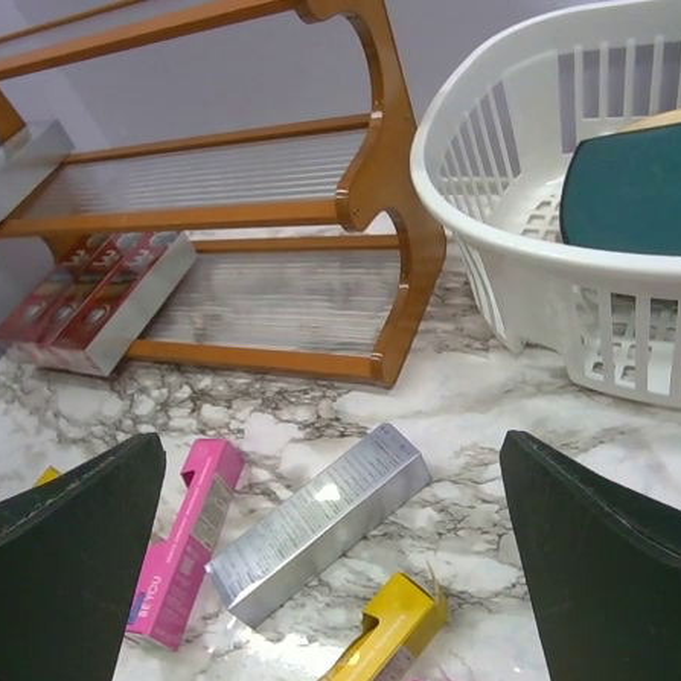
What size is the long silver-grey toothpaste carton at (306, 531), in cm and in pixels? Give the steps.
Physical span ≈ 16.5 cm
Endpoints: (225, 600), (411, 445)
Span in the image = √((411 − 225)² + (600 − 445)²) = 242 px
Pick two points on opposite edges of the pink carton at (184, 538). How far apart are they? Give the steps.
Physical span ≈ 15.7 cm
Endpoints: (147, 641), (220, 440)
Span in the image = √((220 − 147)² + (641 − 440)²) = 214 px
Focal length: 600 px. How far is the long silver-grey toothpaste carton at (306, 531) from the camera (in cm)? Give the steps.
Depth = focal length × physical span ÷ span in the image = 600 × 16.5 ÷ 242 = 40.9 cm
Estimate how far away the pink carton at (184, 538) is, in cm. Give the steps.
Depth = focal length × physical span ÷ span in the image = 600 × 15.7 ÷ 214 = 44.0 cm
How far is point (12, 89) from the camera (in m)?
0.776
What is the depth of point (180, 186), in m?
0.564
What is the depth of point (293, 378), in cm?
56.9
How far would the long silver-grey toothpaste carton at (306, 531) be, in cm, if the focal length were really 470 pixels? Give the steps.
Depth = focal length × physical span ÷ span in the image = 470 × 16.5 ÷ 242 = 32.0 cm
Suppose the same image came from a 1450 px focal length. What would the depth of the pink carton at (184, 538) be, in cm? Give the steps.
Depth = focal length × physical span ÷ span in the image = 1450 × 15.7 ÷ 214 = 106.4 cm
